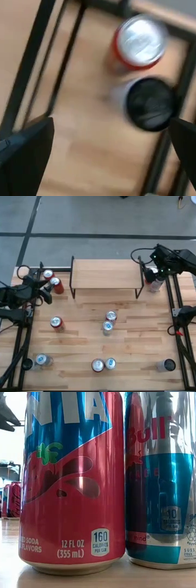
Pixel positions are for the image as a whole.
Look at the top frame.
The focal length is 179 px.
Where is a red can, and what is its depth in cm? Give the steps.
Pixel: (140, 40)
Endpoints: (120, 62), (158, 24)
Apparent span = √((158 − 120)² + (62 − 24)²) = 54 px
Physical span ≈ 6.2 cm
Depth = focal length × physical span ÷ apparent span = 179 × 6.2 ÷ 54 = 20.6 cm
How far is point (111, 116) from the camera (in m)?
0.32
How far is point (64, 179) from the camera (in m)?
0.32
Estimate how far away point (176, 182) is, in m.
0.32
